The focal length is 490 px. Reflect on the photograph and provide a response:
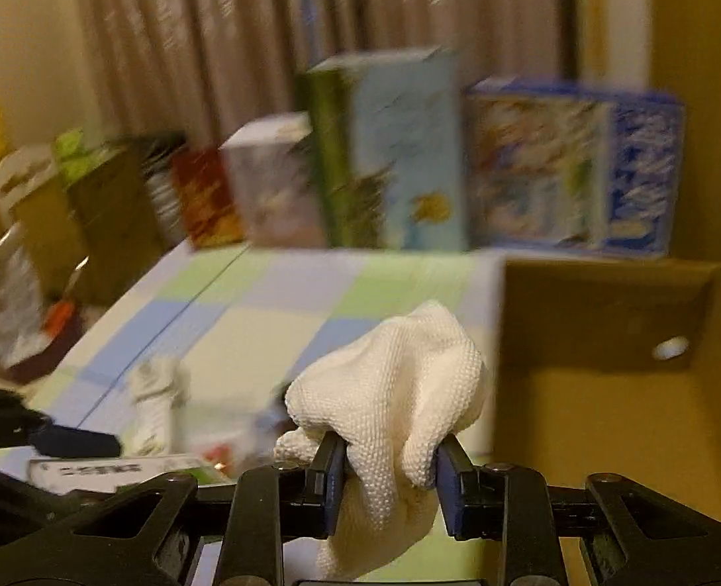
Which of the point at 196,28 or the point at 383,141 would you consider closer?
the point at 383,141

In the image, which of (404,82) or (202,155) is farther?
(202,155)

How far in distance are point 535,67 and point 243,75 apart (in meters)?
0.98

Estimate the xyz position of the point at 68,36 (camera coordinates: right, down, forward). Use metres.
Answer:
(-1.306, -1.155, 1.711)

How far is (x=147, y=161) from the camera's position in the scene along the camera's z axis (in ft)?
5.12

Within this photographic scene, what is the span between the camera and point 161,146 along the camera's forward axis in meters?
1.60

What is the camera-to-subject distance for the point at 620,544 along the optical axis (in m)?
0.06

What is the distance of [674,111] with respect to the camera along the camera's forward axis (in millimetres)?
494

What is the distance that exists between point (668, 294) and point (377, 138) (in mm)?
402

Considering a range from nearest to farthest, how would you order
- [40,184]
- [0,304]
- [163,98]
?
[0,304]
[40,184]
[163,98]

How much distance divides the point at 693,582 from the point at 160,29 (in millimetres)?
2000

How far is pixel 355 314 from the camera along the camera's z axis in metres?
0.61

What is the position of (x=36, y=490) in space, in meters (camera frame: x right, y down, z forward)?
(-0.132, 0.076, 0.156)

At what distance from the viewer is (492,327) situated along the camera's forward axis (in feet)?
1.80

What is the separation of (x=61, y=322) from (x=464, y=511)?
1.31 meters

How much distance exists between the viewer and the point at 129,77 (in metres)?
1.77

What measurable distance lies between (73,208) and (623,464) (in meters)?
1.34

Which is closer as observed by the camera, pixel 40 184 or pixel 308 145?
pixel 308 145

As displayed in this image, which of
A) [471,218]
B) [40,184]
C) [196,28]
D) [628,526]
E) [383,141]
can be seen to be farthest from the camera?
[196,28]

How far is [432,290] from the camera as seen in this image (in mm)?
630

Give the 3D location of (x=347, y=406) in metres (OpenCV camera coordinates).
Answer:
(-0.004, 0.031, 0.135)

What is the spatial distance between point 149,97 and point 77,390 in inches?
63.48

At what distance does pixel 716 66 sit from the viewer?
0.52 m
